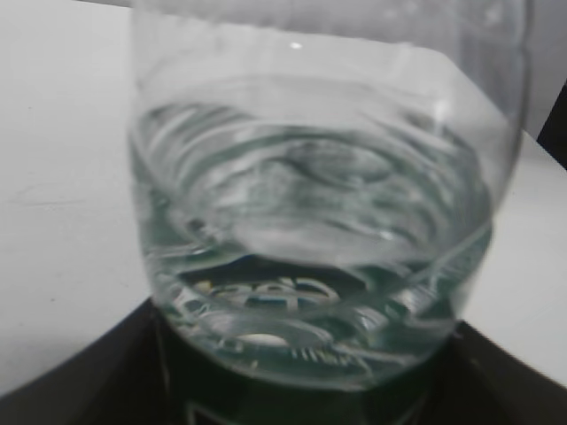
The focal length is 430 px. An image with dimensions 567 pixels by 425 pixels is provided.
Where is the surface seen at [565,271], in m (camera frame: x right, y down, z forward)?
(0.126, 0.033, 0.197)

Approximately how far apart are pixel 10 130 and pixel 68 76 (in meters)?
0.085

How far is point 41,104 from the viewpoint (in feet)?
0.864

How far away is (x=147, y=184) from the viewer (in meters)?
0.214

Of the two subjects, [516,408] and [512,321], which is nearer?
[516,408]

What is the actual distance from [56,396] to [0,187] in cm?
15.8

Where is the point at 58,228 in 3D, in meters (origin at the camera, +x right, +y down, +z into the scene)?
(-0.090, 0.012, 0.176)

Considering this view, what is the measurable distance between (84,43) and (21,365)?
0.307 m

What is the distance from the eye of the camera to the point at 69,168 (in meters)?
0.212

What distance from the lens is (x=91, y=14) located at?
437 mm

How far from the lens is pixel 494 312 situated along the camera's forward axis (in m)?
0.170

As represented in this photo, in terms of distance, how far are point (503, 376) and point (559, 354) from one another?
0.342ft

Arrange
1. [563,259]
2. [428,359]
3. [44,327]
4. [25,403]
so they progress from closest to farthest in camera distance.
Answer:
[25,403] → [428,359] → [44,327] → [563,259]

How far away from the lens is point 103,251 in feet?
0.554

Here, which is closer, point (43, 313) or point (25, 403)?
point (25, 403)

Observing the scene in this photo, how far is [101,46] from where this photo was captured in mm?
364

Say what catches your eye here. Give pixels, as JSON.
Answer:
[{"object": "bottle", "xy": [319, 204]}]

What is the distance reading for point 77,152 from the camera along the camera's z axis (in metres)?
0.224
